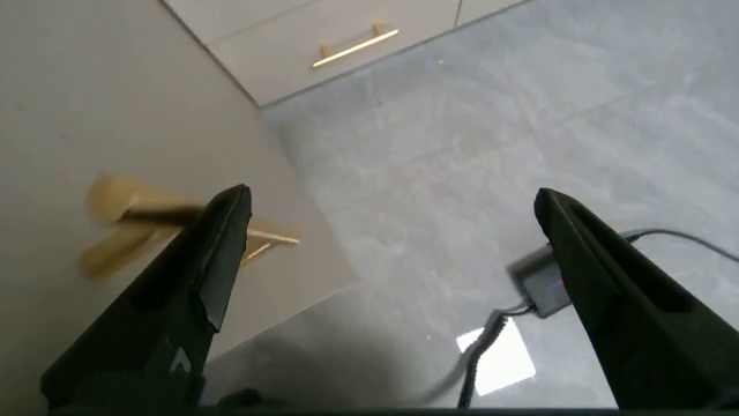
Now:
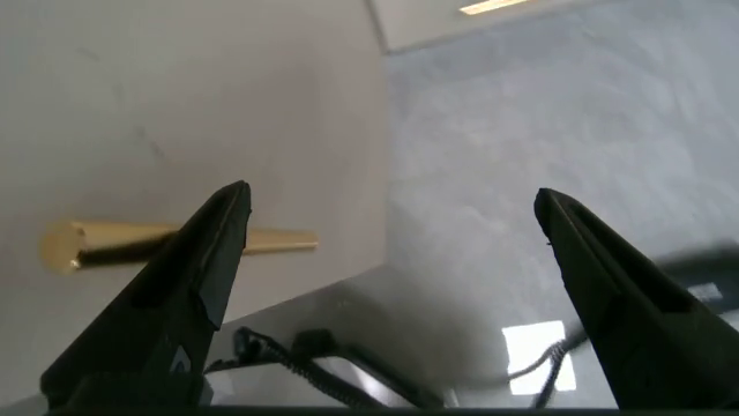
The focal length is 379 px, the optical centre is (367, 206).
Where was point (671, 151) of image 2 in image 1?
[528, 155]
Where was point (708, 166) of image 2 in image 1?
[559, 163]
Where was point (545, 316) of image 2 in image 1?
[456, 326]
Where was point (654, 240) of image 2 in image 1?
[530, 236]
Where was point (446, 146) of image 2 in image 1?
[336, 183]
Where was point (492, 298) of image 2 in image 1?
[404, 319]
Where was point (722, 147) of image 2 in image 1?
[565, 145]
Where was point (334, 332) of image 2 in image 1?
[258, 389]
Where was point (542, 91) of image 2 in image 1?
[412, 120]
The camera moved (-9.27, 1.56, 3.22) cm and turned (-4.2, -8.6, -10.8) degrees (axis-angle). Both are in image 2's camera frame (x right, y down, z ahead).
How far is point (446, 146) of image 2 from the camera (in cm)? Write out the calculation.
In image 1: (336, 183)
Lens distortion: small
With the camera's turn undone = (336, 183) rotated by (4.2, 8.6, 10.8) degrees = (400, 155)
Disparity in x = 400 − 446 = -46 px
Pixels from centre = 400 − 367 = 33 px
Depth = (focal length × move right − pixels from centre × move ahead) ÷ disparity = (379 × (-9.27) − 33 × 3.22) ÷ (-46) = (-3513.33 − 106.26) ÷ (-46) = -3619.59 ÷ (-46) = 78.7 cm
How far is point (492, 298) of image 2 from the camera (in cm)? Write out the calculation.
In image 1: (404, 319)
Lens distortion: small
With the camera's turn undone = (404, 319) rotated by (4.2, 8.6, 10.8) degrees = (442, 302)
Disparity in x = 442 − 492 = -50 px
Pixels from centre = 442 − 367 = 75 px
Depth = (focal length × move right − pixels from centre × move ahead) ÷ disparity = (379 × (-9.27) − 75 × 3.22) ÷ (-50) = (-3513.33 − 241.5) ÷ (-50) = -3754.83 ÷ (-50) = 75.1 cm
